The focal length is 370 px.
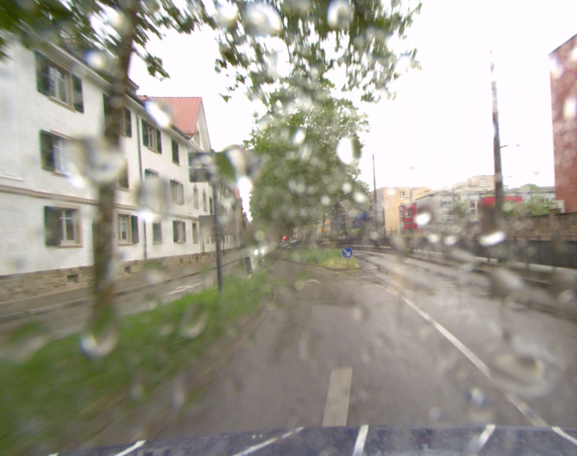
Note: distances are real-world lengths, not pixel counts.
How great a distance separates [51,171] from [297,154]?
15.6 m

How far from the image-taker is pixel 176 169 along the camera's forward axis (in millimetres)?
29929

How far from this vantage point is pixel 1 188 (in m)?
14.8

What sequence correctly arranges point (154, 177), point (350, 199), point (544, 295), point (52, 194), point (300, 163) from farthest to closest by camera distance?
point (350, 199) > point (300, 163) > point (154, 177) > point (52, 194) > point (544, 295)

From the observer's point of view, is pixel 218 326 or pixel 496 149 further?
pixel 496 149

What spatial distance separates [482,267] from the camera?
1324 centimetres

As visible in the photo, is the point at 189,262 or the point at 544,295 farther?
the point at 189,262

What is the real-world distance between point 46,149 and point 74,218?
3.05 metres

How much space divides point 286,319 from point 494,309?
184 inches

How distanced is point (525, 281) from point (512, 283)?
1.26ft

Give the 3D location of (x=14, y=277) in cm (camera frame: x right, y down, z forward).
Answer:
(-897, 172, 1500)

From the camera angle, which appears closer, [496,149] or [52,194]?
[496,149]

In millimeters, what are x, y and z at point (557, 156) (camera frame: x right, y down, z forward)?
(25019, -6743, 30354)

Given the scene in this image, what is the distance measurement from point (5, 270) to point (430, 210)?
53.0m

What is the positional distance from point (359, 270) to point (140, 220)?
13147 mm

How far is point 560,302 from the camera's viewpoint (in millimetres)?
7387

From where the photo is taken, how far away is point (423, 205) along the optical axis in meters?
60.6

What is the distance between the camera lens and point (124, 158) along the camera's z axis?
22.7 m

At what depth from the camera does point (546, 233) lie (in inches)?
911

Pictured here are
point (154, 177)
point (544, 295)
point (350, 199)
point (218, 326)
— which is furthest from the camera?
point (350, 199)

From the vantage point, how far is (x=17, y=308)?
13.7 metres

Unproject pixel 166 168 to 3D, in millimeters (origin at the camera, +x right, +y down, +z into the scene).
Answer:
(-7862, -4070, 28299)

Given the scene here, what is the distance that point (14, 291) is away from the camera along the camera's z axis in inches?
588
